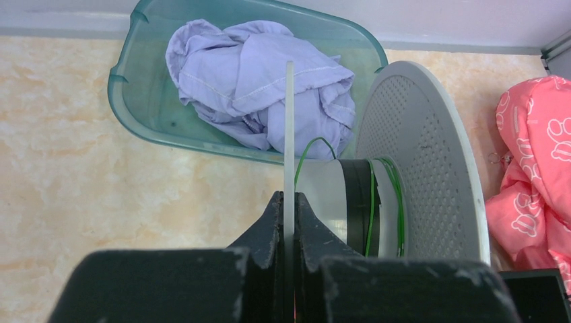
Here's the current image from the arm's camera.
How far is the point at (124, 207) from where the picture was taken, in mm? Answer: 383 mm
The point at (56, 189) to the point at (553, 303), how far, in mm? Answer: 682 mm
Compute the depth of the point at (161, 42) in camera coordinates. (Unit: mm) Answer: 430 mm
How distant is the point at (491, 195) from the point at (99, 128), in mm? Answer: 641 mm
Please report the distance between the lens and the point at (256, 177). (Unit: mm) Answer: 431 mm
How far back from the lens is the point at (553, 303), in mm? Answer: 394 mm
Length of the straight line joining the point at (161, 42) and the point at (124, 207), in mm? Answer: 244 mm
